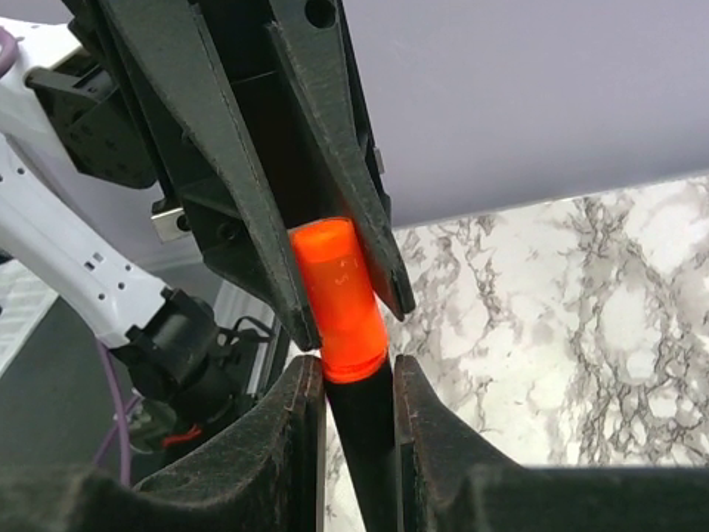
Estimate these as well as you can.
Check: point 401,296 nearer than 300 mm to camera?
Yes
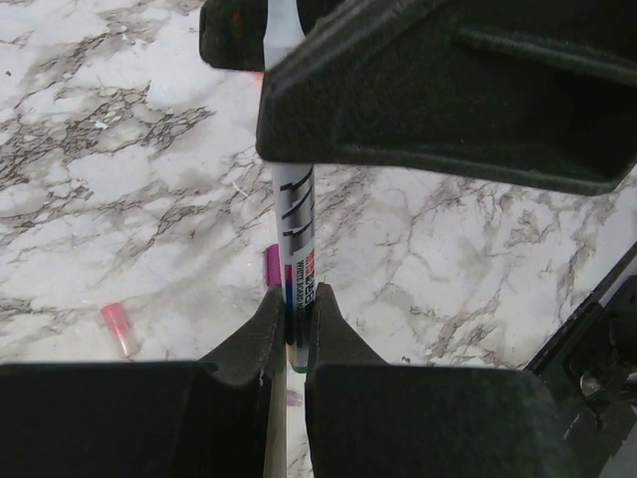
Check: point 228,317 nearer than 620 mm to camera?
Yes
